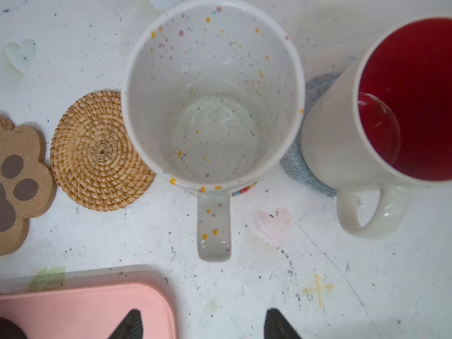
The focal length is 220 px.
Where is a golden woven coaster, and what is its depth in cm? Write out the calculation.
Location: (103, 174)
Edges: (73, 104), (119, 208)
Size in pixels = sqrt((119 - 73)^2 + (208 - 104)^2) = 114 px
Real size ≈ 10.5 cm
Distance from the camera = focal length * real size / size in pixels = 220 * 10.5 / 114 = 20.3 cm
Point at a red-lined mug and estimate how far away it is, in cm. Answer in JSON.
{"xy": [414, 119], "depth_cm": 16.5}
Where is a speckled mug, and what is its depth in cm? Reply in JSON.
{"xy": [213, 96], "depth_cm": 19.5}
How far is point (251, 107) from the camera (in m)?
0.182
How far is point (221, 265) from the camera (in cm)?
20.2
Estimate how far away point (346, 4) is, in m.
0.205
